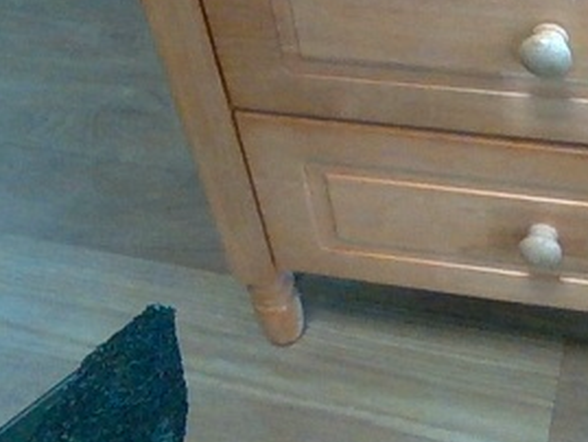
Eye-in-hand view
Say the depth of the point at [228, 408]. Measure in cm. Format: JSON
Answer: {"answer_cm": 69.3}
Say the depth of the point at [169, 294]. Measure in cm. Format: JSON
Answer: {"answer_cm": 78.0}
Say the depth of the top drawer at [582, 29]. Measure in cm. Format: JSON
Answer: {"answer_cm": 39.5}
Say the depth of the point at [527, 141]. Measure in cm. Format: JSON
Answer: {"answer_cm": 46.2}
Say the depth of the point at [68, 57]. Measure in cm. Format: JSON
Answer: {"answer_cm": 105.4}
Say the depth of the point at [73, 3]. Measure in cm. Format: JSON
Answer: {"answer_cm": 113.8}
